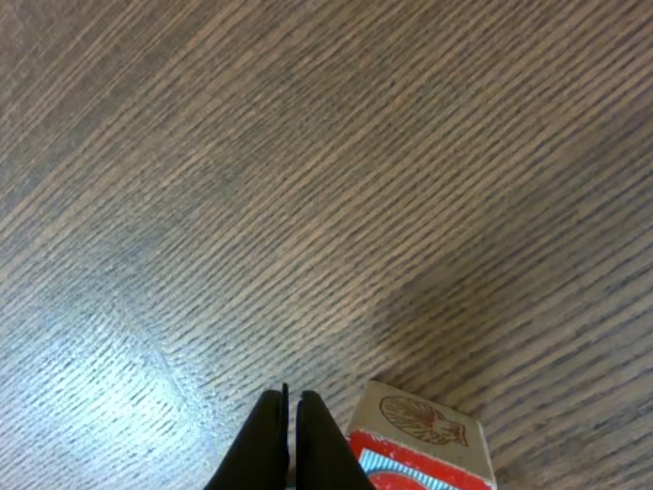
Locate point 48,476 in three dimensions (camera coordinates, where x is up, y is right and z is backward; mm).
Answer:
(-77, -92, -150)

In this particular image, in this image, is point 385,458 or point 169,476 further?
point 169,476

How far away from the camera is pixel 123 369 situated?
0.14 metres

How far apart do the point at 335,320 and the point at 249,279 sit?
26 mm

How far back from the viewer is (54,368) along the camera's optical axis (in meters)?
0.15

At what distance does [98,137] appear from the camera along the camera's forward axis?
0.458 feet

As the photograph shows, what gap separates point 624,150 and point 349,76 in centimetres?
6.6

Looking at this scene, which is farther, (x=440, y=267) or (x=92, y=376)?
(x=92, y=376)

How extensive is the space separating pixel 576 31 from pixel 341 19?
55mm

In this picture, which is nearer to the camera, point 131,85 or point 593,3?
point 593,3

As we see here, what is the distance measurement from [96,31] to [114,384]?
4.28 inches

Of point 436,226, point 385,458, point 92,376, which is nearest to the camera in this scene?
point 385,458

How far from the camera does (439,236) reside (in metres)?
0.12

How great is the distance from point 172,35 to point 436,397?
0.12 meters

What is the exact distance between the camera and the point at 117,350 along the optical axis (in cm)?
14.2

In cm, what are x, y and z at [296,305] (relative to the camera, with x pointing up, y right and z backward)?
(-1.6, -0.8, -12.9)

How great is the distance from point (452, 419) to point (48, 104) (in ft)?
0.49

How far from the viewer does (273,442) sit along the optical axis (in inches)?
2.76

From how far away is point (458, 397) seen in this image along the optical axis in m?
0.12

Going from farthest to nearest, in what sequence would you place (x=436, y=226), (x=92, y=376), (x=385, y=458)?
(x=92, y=376) → (x=436, y=226) → (x=385, y=458)

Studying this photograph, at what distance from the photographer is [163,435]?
140 mm

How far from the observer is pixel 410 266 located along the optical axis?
0.400ft

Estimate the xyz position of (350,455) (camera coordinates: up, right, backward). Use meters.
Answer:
(-0.030, 0.003, -0.067)
